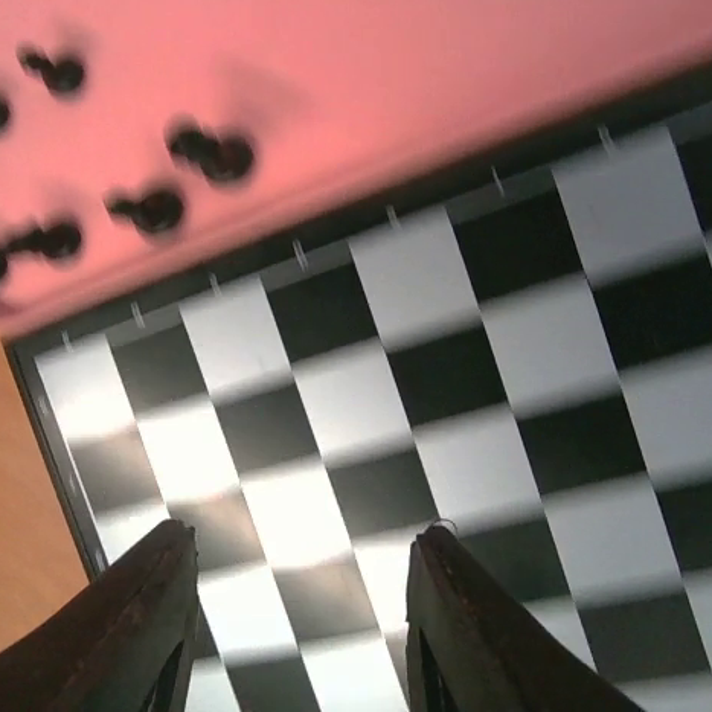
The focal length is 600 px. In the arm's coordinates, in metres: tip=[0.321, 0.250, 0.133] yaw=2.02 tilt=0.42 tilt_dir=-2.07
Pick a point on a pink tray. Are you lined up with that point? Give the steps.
Pink tray: at (363, 83)
Going straight down, the gripper lands at: (389, 416)
Error right in the picture ≈ -0.012 m
Error up in the picture ≈ 0.108 m
Picture right, in the arm's axes = (cos(yaw), sin(yaw)) = (cos(2.02), sin(2.02)) = (-0.434, 0.901)
Picture up, in the arm's axes = (-sin(yaw), cos(yaw)) = (-0.901, -0.434)
Move = error right × picture right + error up × picture up = -0.012 × (-0.434, 0.901) + 0.108 × (-0.901, -0.434) = (-0.092, -0.058) m
New position = tip + move = (0.321, 0.250) + (-0.092, -0.058) = (0.229, 0.192) m
Distance to move = √((-0.092)² + (-0.058)²) = 0.109 m
Lined up (within 0.02 m)? 0.109 ≥ 0.02, so no
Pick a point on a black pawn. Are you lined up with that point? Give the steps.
Black pawn: at (61, 72)
Going straight down, the gripper lands at: (389, 416)
Error right in the picture ≈ -0.121 m
Error up in the picture ≈ 0.117 m
Picture right, in the arm's axes = (cos(yaw), sin(yaw)) = (cos(2.02), sin(2.02)) = (-0.434, 0.901)
Picture up, in the arm's axes = (-sin(yaw), cos(yaw)) = (-0.901, -0.434)
Move = error right × picture right + error up × picture up = -0.121 × (-0.434, 0.901) + 0.117 × (-0.901, -0.434) = (-0.053, -0.160) m
New position = tip + move = (0.321, 0.250) + (-0.053, -0.160) = (0.268, 0.090) m
Distance to move = √((-0.053)² + (-0.160)²) = 0.169 m
Lined up (within 0.02 m)? 0.169 ≥ 0.02, so no
